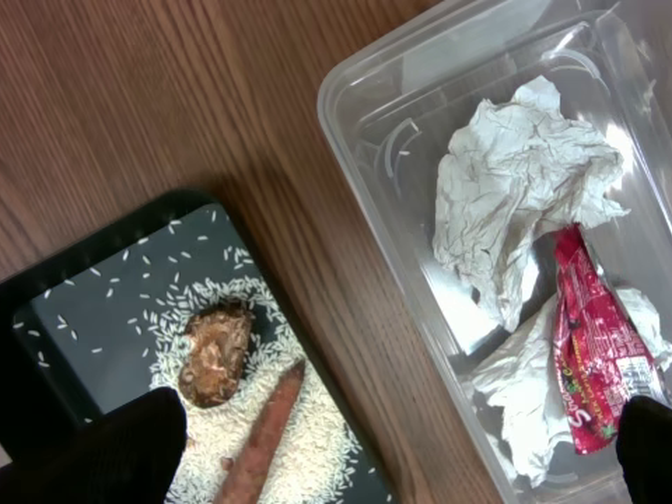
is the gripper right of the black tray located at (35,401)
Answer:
yep
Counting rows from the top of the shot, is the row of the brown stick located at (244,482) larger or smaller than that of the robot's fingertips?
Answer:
larger
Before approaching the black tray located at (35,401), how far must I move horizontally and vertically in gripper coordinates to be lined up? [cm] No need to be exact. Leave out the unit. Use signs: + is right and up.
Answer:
[-24, -15]
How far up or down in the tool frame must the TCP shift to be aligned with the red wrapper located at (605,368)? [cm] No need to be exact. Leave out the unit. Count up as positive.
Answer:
-11
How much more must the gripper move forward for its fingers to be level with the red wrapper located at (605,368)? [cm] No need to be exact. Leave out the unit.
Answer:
14
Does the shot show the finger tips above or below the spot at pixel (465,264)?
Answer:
below
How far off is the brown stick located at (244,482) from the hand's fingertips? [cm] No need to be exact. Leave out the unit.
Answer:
24
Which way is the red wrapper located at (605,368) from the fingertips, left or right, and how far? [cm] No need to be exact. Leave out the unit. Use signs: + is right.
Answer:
12
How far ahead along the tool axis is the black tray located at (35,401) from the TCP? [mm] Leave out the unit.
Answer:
152
